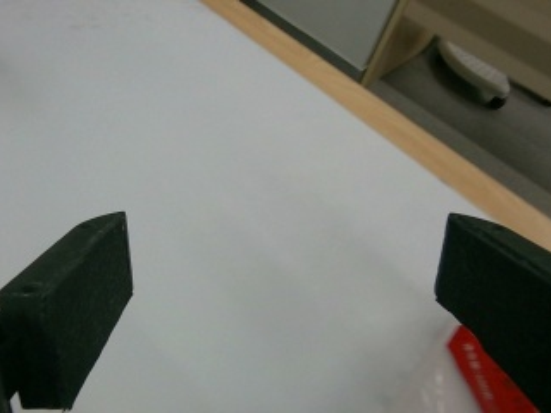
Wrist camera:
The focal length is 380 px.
The red bag seen at [489, 379] is at a depth of twenty-seven centimetres.
The distance between the lens and the point at [536, 319] is seven centimetres.
From the camera's viewpoint, the farther of the point at [241, 367] and the point at [117, 267] is the point at [241, 367].
